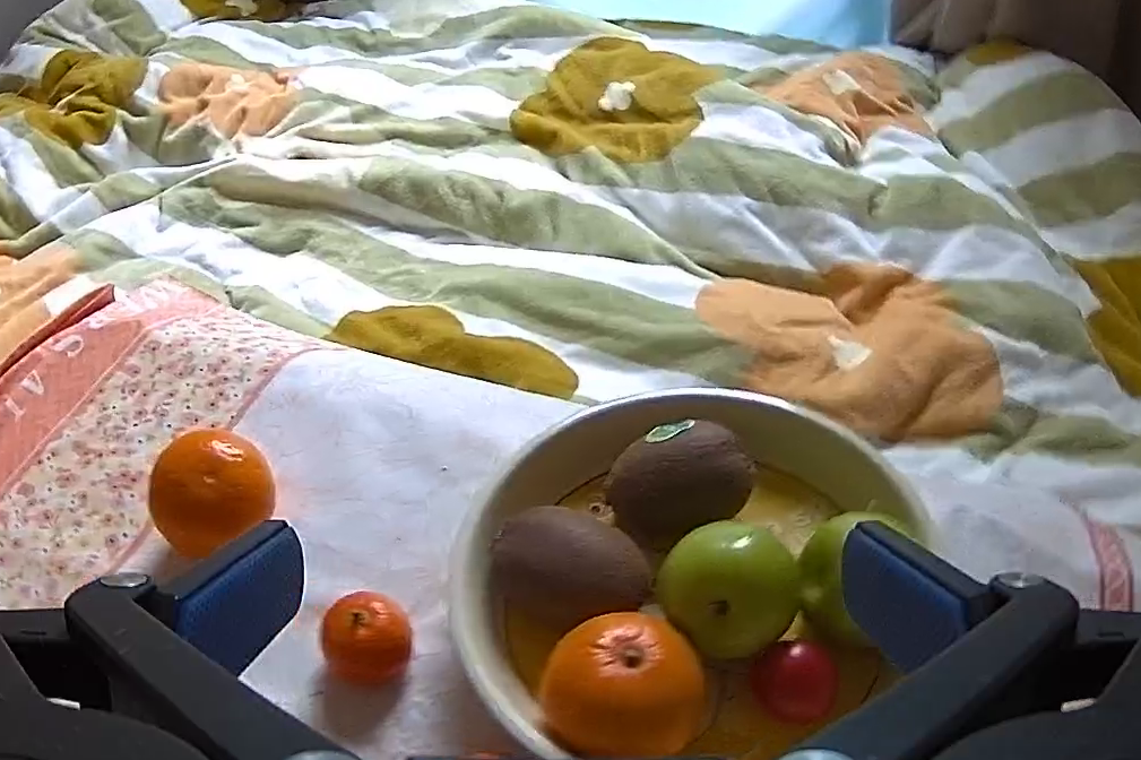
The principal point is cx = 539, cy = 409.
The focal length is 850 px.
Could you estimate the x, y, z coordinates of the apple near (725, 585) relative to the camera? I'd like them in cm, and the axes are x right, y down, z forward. 5.9, 9.4, 29.4
